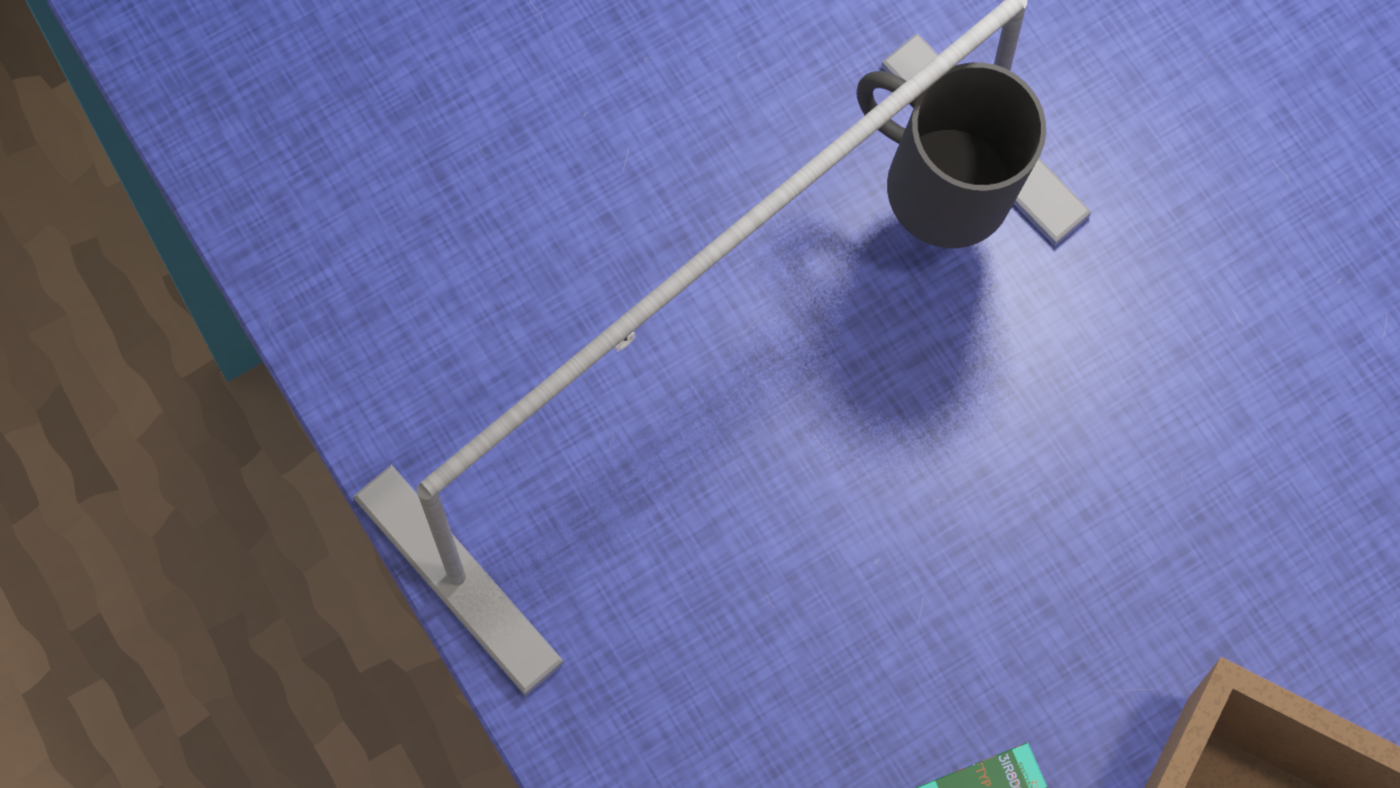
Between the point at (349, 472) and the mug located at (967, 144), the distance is 0.42 m.
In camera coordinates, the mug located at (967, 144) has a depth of 1.77 m.
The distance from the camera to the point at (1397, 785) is 1.65 m.
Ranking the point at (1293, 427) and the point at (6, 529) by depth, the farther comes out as the point at (6, 529).
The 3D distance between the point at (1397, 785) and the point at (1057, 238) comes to 0.40 m.
